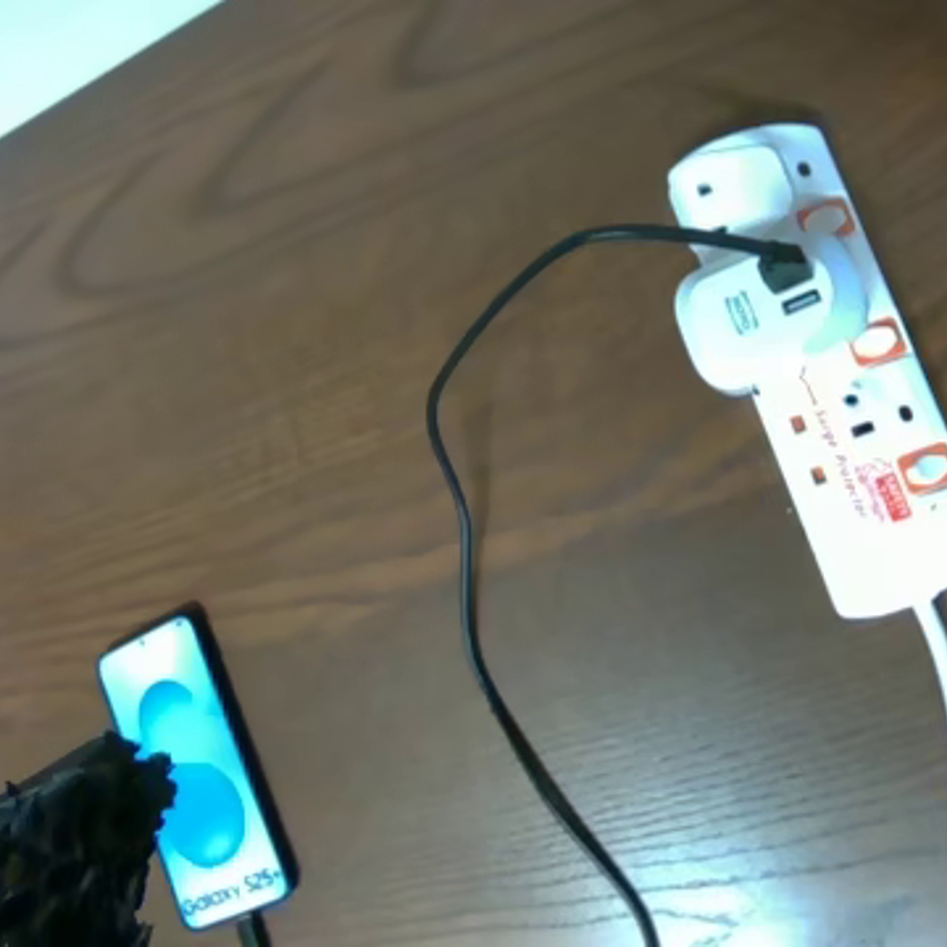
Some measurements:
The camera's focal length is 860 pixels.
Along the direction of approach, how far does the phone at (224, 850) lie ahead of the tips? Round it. About 25 cm
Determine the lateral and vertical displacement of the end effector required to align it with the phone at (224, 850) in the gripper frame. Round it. 17 cm to the left, 30 cm down
